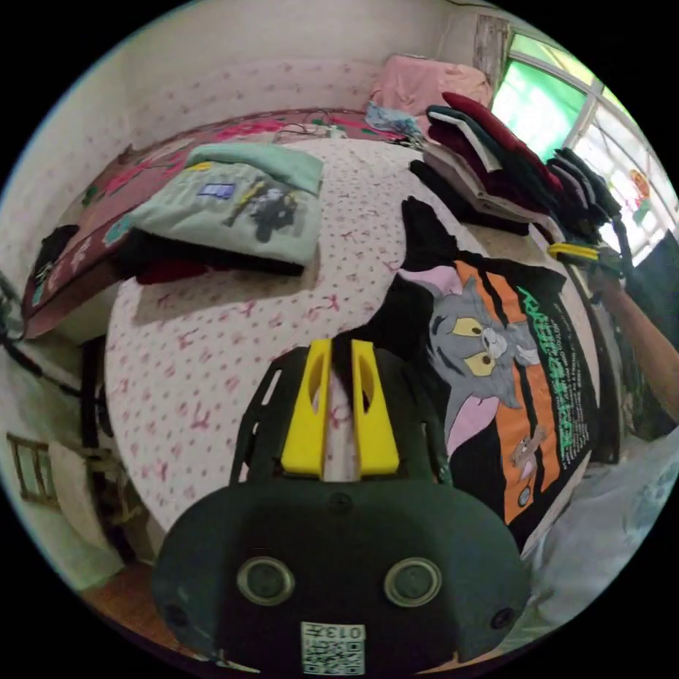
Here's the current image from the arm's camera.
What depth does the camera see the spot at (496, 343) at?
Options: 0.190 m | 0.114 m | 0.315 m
0.315 m
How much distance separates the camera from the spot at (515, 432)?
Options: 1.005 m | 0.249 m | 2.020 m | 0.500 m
0.249 m
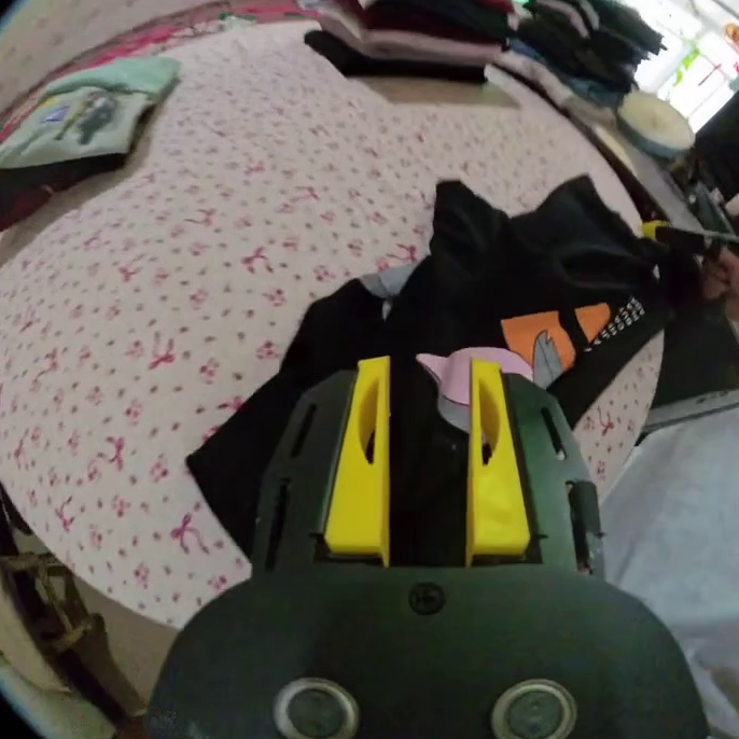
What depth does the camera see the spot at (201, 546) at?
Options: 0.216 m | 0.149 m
0.216 m
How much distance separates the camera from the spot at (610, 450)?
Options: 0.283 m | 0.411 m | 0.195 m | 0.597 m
0.283 m
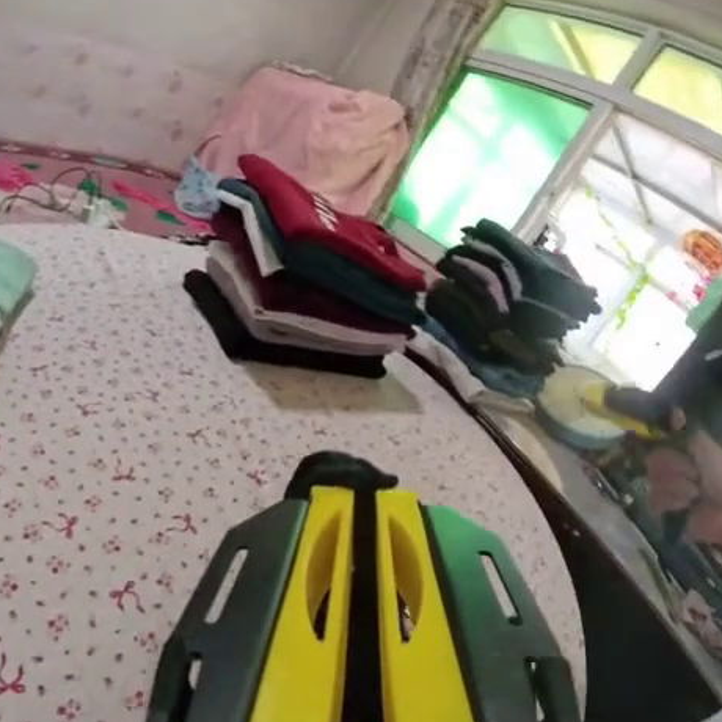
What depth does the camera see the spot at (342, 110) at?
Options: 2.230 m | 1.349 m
2.230 m
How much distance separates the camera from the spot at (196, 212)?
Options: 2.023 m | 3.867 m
2.023 m
